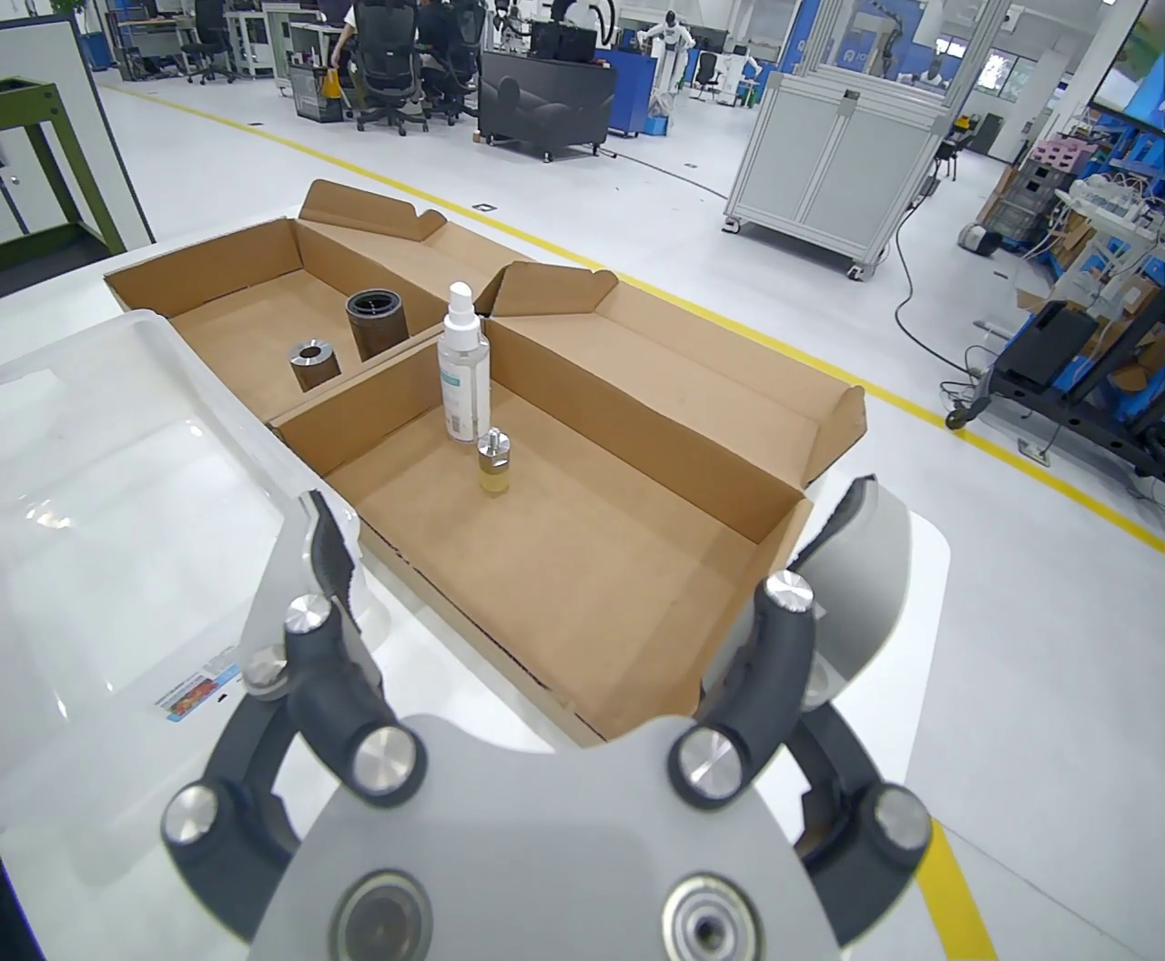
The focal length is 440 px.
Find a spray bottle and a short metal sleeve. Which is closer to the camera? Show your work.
Spray bottle: pixel (464, 364), depth ≈ 33.3 cm
Short metal sleeve: pixel (314, 364), depth ≈ 37.3 cm
Compare the depths: 33.3 < 37.3
Closer to the camera: spray bottle
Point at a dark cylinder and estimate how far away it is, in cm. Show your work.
Pixel: (372, 324)
Edge pixels: (351, 329), (404, 313)
Apparent size = √((404 - 351)² + (329 - 313)²) = 55 px
True size ≈ 5.0 cm
Distance from the camera = focal length × true size / apparent size = 440 × 5.0 / 55 = 40.0 cm
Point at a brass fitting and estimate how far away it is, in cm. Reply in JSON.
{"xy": [494, 463], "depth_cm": 34.1}
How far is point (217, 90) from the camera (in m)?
4.122
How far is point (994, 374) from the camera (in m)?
1.521
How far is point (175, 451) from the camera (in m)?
0.362
